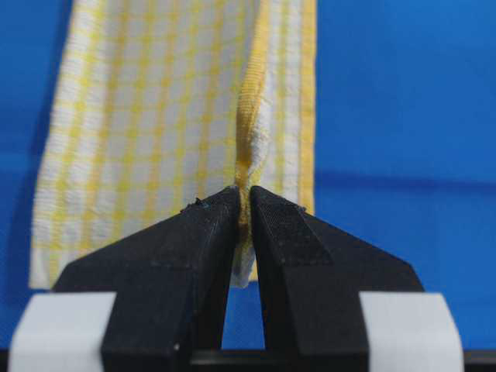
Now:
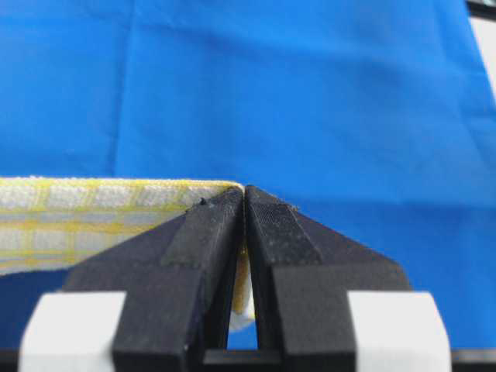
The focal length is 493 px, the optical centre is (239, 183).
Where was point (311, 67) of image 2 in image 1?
out of view
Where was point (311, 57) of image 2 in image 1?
out of view
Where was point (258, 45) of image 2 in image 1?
out of view
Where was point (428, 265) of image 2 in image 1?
out of view
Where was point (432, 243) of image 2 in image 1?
out of view
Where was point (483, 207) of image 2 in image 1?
out of view
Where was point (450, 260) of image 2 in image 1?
out of view
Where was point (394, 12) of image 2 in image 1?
out of view
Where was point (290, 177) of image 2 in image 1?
out of view
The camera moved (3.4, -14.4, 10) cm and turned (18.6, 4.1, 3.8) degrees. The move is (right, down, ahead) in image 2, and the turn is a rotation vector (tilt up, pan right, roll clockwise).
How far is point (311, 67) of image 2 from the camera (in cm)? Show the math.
Match in image 1: out of view, so can't triangulate
Depth ≈ 38.1 cm
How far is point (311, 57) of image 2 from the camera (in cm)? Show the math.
Match in image 1: out of view, so can't triangulate
Depth ≈ 38.7 cm
